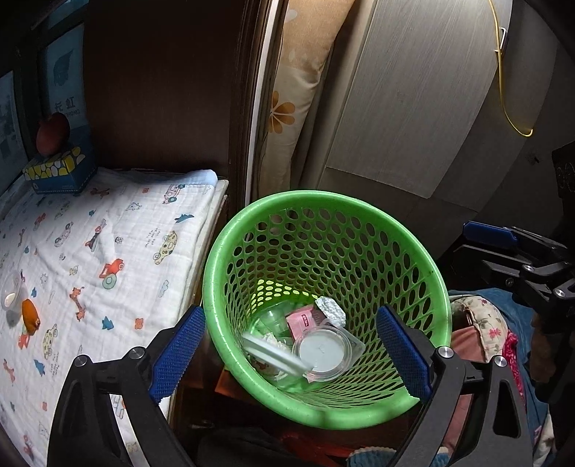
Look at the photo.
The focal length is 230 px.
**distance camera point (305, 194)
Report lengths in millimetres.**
Somewhere near 278 millimetres.

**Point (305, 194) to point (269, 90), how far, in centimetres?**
Looks like 44 centimetres.

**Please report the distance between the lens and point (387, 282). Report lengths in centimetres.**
It's 31 centimetres away.

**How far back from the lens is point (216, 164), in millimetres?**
350 millimetres, roughly.

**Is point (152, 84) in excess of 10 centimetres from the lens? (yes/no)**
Yes.

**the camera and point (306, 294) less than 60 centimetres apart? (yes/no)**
Yes.

